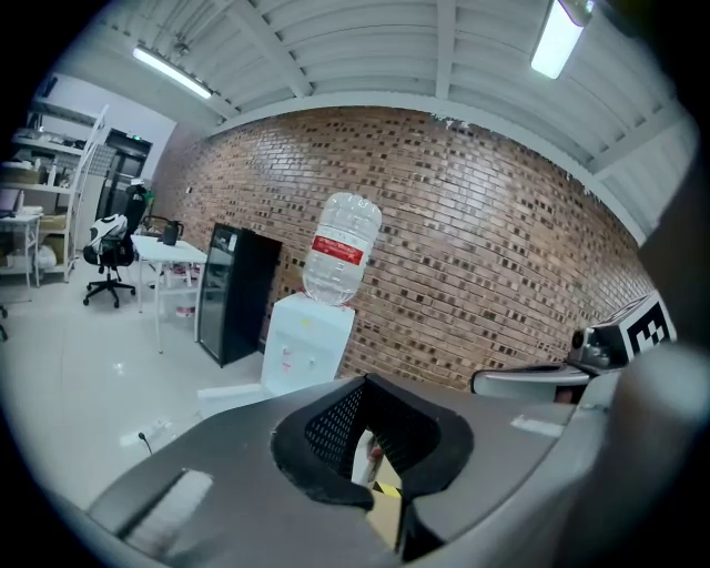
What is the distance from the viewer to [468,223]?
0.90 metres

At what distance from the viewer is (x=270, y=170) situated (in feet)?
4.21

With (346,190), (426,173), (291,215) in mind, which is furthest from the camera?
(291,215)

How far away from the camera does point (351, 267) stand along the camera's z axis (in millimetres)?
590

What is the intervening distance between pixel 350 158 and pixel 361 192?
323mm

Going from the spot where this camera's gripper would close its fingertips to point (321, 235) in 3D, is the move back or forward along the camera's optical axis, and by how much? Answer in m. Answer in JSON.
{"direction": "forward", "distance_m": 0.463}

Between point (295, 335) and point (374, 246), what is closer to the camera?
point (295, 335)

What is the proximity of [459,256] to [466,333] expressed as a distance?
0.48 meters

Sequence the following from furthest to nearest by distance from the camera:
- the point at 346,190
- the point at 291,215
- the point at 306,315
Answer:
1. the point at 291,215
2. the point at 346,190
3. the point at 306,315

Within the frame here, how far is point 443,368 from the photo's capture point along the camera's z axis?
3.195 feet

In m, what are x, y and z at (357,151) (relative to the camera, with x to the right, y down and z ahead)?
(0.002, -1.008, 1.057)

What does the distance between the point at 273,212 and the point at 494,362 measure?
2.02 m

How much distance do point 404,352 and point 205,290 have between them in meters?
1.49

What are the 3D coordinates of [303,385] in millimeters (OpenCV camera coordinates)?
(-223, 413, 616)

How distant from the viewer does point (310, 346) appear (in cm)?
56.2

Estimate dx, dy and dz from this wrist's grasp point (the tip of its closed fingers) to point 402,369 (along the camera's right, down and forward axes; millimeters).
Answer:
(294, 517, 935)

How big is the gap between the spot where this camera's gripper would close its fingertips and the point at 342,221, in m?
0.52

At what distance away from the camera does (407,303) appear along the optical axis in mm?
1022

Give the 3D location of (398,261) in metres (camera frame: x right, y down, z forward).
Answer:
(0.259, -0.154, 1.025)

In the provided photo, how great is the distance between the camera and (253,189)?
4.405 feet

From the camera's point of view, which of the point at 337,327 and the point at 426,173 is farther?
the point at 426,173

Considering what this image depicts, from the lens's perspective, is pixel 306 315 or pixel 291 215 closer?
pixel 306 315

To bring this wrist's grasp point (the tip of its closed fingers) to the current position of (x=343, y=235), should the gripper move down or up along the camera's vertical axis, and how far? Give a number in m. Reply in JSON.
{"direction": "up", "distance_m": 0.223}

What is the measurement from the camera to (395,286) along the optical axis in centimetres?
103.8

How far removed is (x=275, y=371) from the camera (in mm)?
610

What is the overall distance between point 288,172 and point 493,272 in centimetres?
172.1

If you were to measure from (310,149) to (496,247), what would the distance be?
1599 millimetres
